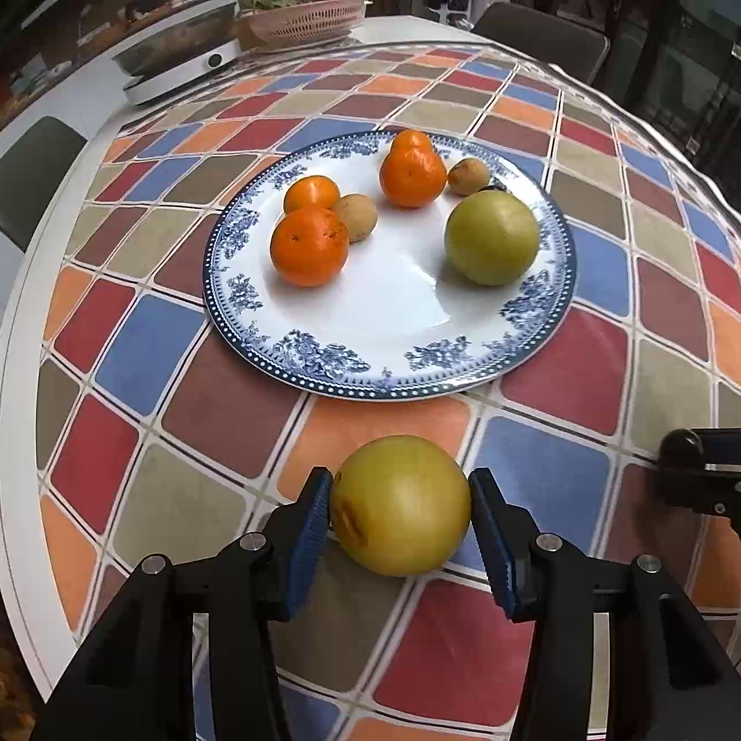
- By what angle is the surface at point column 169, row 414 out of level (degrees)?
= 0
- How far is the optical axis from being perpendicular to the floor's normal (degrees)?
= 66
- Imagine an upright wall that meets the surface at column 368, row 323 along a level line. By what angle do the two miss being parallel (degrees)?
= 82
